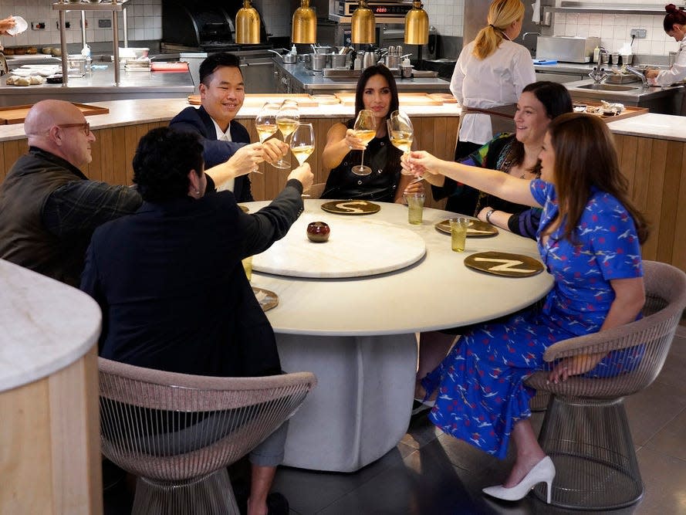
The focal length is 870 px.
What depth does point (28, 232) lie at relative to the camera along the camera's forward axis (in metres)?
2.75

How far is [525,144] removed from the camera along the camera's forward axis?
11.7 ft

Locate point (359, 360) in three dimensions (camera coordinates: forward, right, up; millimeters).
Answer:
(2855, 56, -341)

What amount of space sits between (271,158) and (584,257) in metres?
1.13

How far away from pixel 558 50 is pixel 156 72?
4.04 meters

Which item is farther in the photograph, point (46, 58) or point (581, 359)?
point (46, 58)

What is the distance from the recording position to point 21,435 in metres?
1.23

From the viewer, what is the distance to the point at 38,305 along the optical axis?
138 centimetres

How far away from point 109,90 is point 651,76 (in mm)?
4529

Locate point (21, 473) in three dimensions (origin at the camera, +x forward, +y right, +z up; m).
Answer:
(1.25, -0.46, -0.31)

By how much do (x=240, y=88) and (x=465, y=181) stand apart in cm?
110

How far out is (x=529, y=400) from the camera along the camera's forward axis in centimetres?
287

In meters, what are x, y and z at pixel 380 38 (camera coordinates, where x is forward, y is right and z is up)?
(9.46, 0.41, 2.39)

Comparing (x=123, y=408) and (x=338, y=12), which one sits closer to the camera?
(x=123, y=408)

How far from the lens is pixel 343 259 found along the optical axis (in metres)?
2.91

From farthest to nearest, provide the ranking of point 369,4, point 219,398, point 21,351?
1. point 369,4
2. point 219,398
3. point 21,351

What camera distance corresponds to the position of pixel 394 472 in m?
3.02

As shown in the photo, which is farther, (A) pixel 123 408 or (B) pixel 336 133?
(B) pixel 336 133

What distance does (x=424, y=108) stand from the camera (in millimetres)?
5551

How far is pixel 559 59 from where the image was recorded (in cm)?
880

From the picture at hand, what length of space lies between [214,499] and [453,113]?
3618mm

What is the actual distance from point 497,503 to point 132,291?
4.73 feet

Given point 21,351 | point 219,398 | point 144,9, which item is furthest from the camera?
point 144,9
